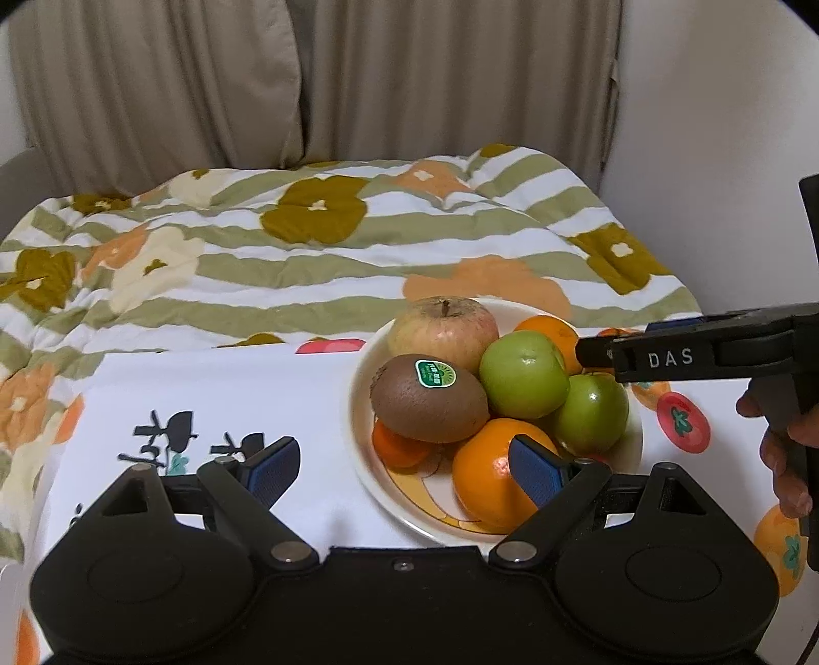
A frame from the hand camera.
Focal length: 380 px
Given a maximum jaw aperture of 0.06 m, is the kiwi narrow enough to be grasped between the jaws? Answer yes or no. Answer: yes
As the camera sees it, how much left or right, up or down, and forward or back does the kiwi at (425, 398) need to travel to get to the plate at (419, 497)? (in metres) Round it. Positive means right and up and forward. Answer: [0.00, -0.06, 0.03]
